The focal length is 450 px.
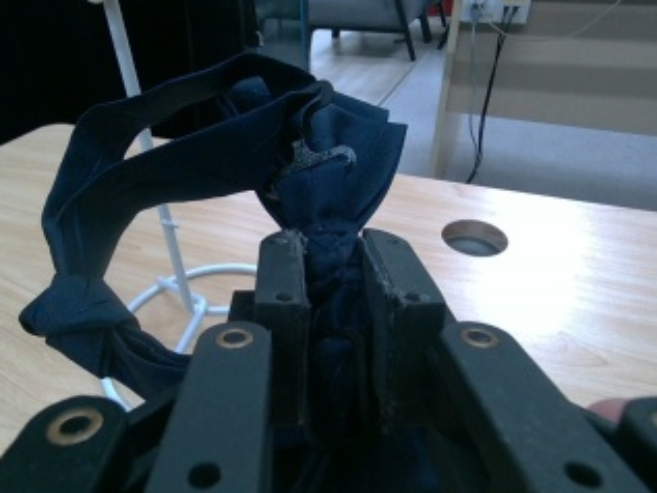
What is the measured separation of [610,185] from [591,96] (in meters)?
0.52

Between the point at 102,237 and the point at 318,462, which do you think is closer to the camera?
the point at 318,462

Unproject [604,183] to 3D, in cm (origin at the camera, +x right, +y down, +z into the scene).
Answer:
(98.3, -22.7, 168.3)

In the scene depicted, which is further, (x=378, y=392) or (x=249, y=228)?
(x=249, y=228)

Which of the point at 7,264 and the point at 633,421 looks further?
the point at 7,264

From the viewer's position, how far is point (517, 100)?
4.386 feet

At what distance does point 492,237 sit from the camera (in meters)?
0.36

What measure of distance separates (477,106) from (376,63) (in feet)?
6.03

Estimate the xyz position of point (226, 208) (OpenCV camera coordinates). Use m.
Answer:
(-0.092, -0.034, 0.398)

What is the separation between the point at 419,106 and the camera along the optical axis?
2347 millimetres

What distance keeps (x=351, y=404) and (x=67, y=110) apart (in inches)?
58.89

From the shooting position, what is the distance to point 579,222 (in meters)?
0.38

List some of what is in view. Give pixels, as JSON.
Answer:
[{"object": "dark blue bow tie", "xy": [324, 170]}]

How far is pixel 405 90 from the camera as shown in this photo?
257.6 centimetres

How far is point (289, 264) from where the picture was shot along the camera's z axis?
0.09m

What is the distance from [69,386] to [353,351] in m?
0.23

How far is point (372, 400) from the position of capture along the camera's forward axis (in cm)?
9.2

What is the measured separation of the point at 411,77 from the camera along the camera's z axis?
2.75 m
